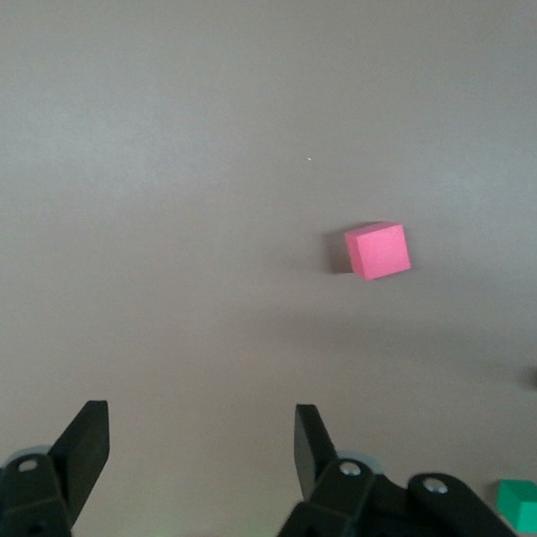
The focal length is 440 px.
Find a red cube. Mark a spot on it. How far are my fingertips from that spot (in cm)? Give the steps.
Where the fingertips would meet: at (201, 437), depth ~ 16.4 cm
Red cube: at (377, 248), depth ~ 54.9 cm
Ahead = object depth - fingertip depth = 54.9 - 16.4 = 38.5 cm
Right of the fingertips ~ 20.0 cm
Down from the fingertips ~ -9.3 cm
Straight-line distance = sqrt(ahead**2 + right**2 + down**2) = sqrt(38.5**2 + 20.0**2 + (-9.3)**2) = 44.4 cm
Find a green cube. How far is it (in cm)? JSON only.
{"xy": [527, 508], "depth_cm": 61.7}
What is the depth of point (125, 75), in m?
0.57
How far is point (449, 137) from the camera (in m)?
0.58
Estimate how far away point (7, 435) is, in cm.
66.7
